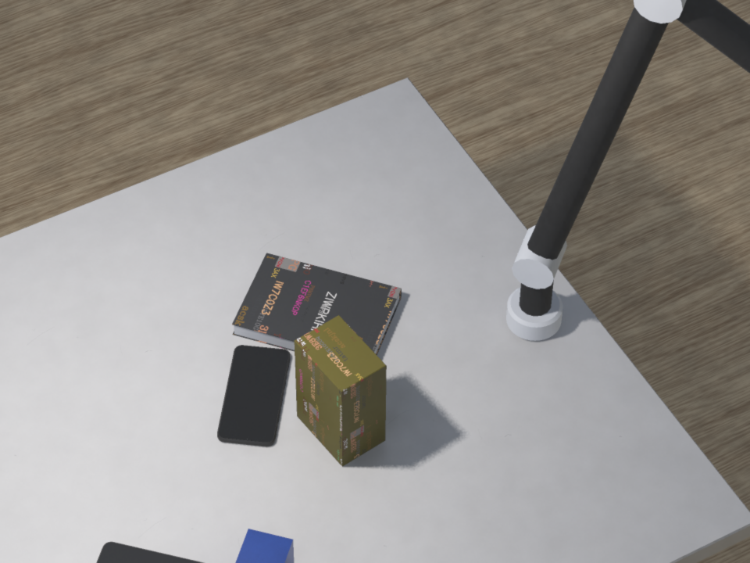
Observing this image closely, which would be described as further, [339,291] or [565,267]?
[565,267]

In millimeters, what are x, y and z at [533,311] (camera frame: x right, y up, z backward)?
(201, -38, -2883)

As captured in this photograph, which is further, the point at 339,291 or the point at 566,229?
the point at 339,291

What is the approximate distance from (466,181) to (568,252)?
848 mm

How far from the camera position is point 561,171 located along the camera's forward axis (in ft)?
8.84

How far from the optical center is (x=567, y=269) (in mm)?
3878

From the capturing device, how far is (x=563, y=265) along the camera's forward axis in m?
3.88

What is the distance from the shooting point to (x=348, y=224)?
303.4 cm

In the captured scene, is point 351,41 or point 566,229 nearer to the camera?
point 566,229

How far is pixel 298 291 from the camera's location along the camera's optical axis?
2.93 metres

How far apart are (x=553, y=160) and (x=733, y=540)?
1405mm

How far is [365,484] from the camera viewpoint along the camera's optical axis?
108.92 inches

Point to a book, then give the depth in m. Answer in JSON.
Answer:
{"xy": [311, 302], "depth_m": 2.921}

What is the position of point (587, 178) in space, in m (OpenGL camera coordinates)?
(0.248, 0.120, -2.673)

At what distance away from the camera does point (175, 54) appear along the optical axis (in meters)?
4.20

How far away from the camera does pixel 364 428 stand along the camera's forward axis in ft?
9.04

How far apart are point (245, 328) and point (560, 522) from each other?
0.48 metres

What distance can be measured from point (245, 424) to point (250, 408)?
24mm
